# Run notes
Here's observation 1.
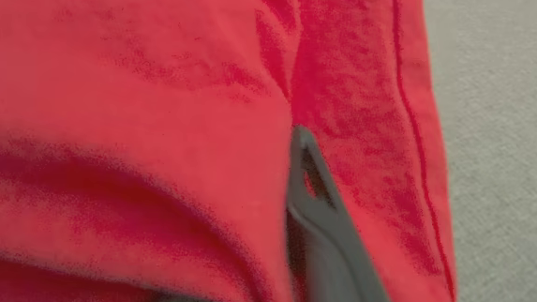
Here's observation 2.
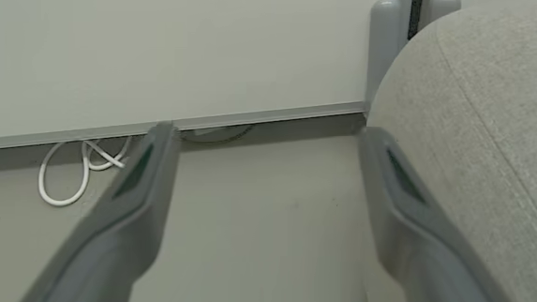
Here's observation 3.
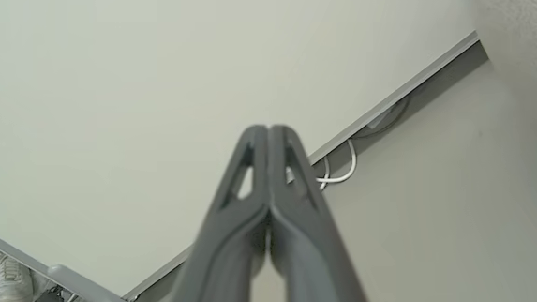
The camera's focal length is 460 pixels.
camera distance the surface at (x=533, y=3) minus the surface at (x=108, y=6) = -0.358m.
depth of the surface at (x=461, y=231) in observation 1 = 0.186m.
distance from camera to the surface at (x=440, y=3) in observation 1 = 0.372m.
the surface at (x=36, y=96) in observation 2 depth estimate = 0.648m.
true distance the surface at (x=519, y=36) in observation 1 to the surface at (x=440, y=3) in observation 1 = 0.067m.
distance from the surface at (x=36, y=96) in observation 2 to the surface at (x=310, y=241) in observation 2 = 0.431m.
